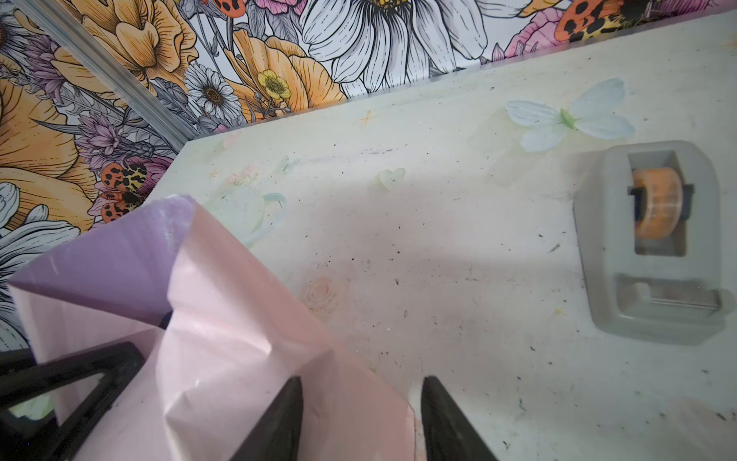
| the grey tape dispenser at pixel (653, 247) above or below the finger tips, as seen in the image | above |
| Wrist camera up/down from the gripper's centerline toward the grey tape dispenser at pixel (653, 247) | up |
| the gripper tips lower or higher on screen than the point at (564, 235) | lower |
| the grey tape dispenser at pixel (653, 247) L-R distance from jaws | right: 18.4 cm |
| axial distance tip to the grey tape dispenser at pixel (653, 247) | 7.9 cm |
